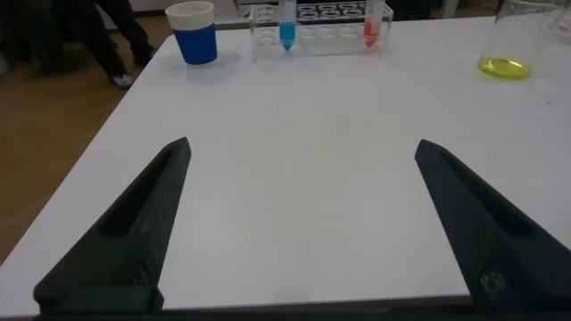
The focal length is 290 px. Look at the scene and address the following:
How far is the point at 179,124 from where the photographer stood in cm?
38.5

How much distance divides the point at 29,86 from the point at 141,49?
82.6 centimetres

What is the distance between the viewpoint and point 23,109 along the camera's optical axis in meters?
1.80

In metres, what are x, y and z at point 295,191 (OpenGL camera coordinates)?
(0.016, -0.032, -0.293)

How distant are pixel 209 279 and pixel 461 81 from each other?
0.45 m

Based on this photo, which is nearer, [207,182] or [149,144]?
[207,182]

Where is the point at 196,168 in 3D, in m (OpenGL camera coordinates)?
(-0.093, -0.011, -0.321)

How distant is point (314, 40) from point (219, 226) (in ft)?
1.29

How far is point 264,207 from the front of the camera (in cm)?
28.0

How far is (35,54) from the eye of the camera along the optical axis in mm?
2012

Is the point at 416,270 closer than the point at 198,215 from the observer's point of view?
Yes

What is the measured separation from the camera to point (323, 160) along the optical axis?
12.71 inches

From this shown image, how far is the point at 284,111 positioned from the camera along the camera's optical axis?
39.8cm

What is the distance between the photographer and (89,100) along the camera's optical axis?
1.84 metres

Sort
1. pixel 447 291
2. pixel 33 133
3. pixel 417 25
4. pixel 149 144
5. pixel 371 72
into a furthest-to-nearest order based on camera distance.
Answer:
1. pixel 33 133
2. pixel 417 25
3. pixel 371 72
4. pixel 149 144
5. pixel 447 291

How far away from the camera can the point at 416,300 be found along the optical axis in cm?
21.4

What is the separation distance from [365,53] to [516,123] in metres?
0.26

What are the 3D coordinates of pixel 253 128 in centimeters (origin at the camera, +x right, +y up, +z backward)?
(-3.4, 3.9, -37.2)

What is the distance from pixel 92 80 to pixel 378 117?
227.1 centimetres

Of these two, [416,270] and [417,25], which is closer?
[416,270]

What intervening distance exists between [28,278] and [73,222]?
0.06m

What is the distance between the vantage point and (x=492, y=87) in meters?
0.42

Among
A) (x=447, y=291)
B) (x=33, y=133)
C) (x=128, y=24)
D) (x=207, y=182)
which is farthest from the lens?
(x=128, y=24)
